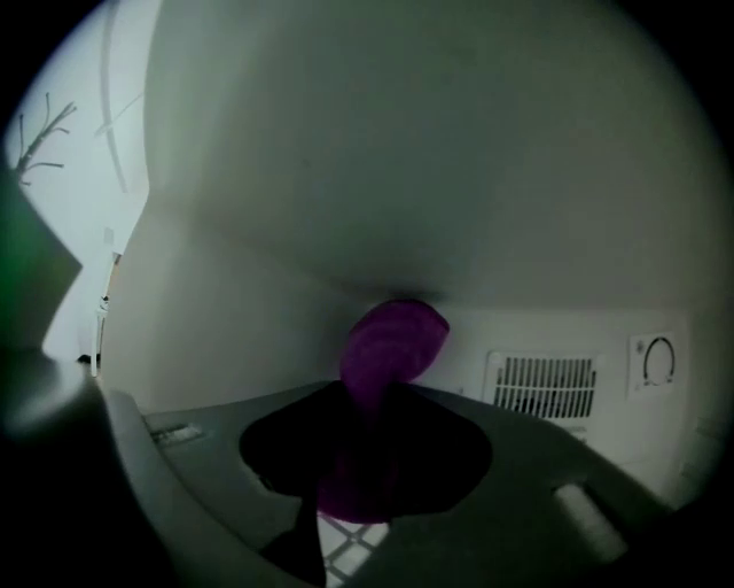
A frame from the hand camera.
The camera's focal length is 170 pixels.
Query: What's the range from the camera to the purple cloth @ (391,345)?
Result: 0.104 m.
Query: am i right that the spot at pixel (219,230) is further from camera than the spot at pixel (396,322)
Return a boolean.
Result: False
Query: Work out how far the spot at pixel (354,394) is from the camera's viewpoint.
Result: 0.094 m.
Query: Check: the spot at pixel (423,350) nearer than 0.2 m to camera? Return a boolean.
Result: True
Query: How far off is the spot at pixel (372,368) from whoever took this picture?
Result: 0.098 m.
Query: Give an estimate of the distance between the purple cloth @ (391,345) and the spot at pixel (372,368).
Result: 0.018 m.
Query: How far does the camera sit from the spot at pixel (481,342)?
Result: 0.128 m.
